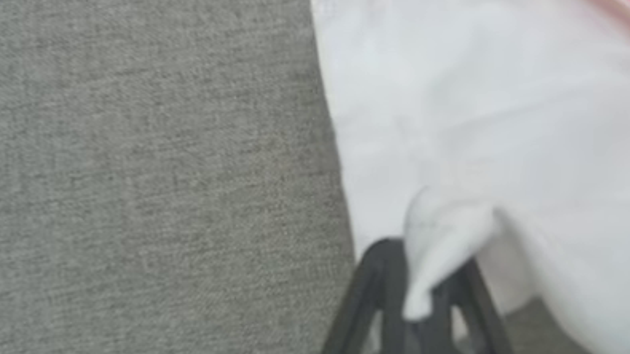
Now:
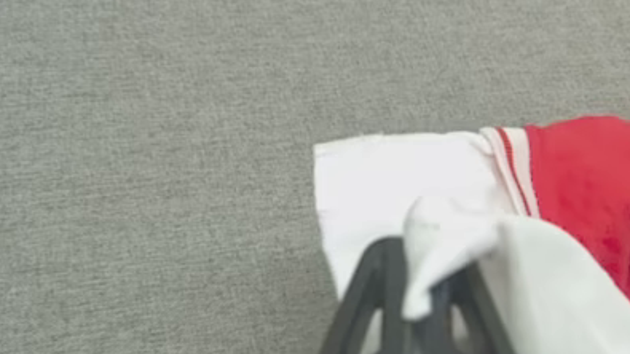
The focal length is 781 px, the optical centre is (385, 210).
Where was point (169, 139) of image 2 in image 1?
out of view
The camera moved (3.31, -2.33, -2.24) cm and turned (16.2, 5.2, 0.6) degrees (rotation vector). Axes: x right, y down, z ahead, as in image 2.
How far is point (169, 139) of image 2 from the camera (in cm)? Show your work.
Same point in image 1: out of view, so can't triangulate
Depth by eye ~ 24.7 cm
